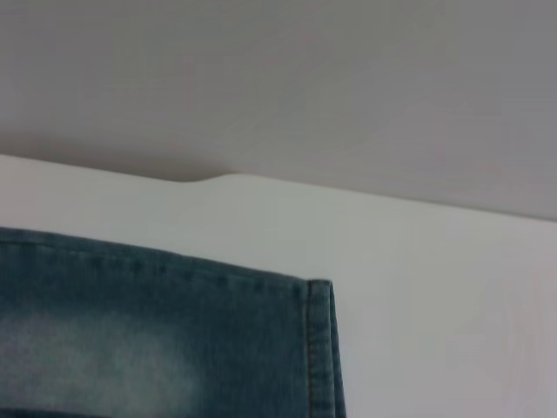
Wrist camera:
Prompt: Of the surface at column 252, row 367 and the surface at column 394, row 171, which has the smaller depth? Answer in a sentence.
Response: The surface at column 252, row 367 and the surface at column 394, row 171 differ in depth, and the closer of them is the surface at column 252, row 367.

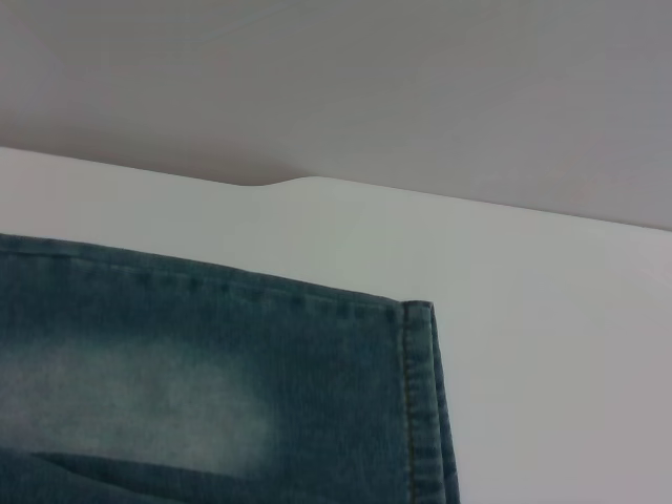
Prompt: Of the surface at column 467, row 469 and the surface at column 642, row 188, which has the smaller depth? Answer in a sentence.
Response: The surface at column 467, row 469 and the surface at column 642, row 188 differ in depth, and the closer of them is the surface at column 467, row 469.

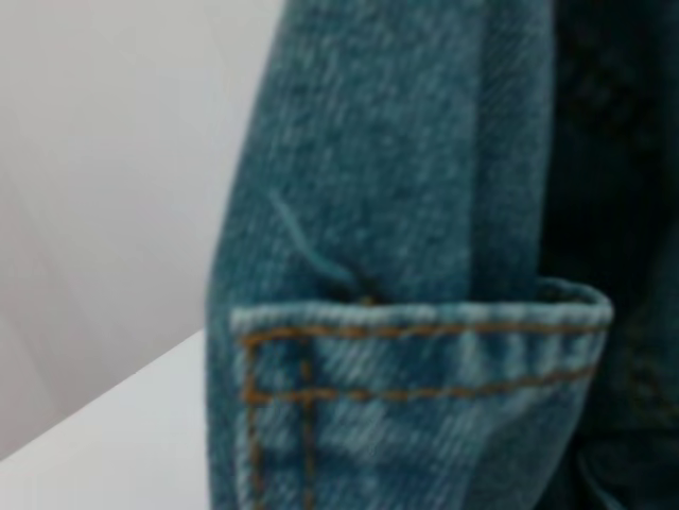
Prompt: Of the surface at column 80, row 454 and the surface at column 106, row 288, which has the smaller depth? Answer in a sentence.
Response: The surface at column 80, row 454 and the surface at column 106, row 288 differ in depth, and the closer of them is the surface at column 80, row 454.

